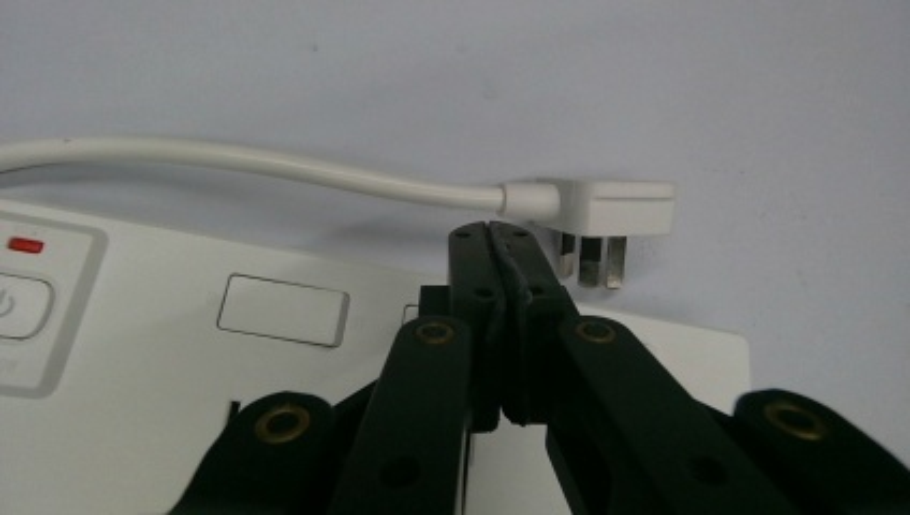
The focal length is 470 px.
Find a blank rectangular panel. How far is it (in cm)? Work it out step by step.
Position in the image: (284, 312)
Edges: (223, 300), (343, 320)
Apparent size = sqrt((343 - 223)**2 + (320 - 300)**2) = 122 px
True size ~ 2.9 cm
Depth = focal length * true size / apparent size = 470 * 2.9 / 122 = 11.2 cm
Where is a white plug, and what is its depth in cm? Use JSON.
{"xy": [612, 211], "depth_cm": 13.3}
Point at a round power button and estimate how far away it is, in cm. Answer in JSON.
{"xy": [11, 307], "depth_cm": 10.1}
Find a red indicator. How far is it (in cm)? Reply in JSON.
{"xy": [26, 245], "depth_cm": 10.5}
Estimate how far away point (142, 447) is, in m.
0.102
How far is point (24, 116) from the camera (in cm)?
13.7
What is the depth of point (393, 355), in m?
0.068
